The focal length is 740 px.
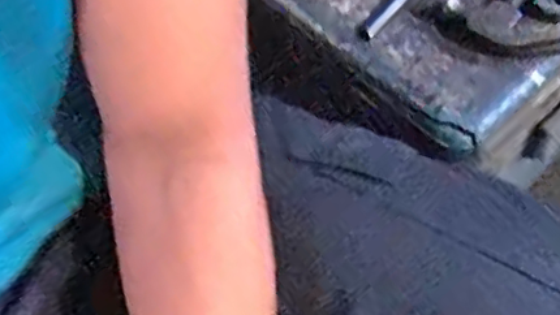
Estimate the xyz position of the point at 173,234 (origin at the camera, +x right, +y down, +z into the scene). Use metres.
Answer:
(-0.050, 0.036, 0.359)

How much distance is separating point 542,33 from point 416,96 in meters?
0.12

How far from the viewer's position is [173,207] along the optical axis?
0.36 metres

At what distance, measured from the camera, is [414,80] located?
0.59 m

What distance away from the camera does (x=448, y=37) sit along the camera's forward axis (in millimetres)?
602

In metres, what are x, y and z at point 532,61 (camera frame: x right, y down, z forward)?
(0.200, -0.076, 0.570)

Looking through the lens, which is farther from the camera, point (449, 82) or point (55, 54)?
point (449, 82)

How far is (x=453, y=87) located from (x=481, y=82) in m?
0.02

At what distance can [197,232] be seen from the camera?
1.175 feet

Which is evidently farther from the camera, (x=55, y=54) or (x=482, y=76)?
(x=482, y=76)

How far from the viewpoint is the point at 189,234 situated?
358 millimetres

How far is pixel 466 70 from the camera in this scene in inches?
23.09

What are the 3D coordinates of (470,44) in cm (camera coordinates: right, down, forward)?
(15.7, -9.2, 59.2)

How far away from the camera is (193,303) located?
365 millimetres

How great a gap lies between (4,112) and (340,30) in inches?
13.99

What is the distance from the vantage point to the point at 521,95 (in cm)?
56.7

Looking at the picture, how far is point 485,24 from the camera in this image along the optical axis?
1.931 ft

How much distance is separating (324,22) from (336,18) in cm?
1.1

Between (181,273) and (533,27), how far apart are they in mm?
373

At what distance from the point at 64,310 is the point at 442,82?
325 mm
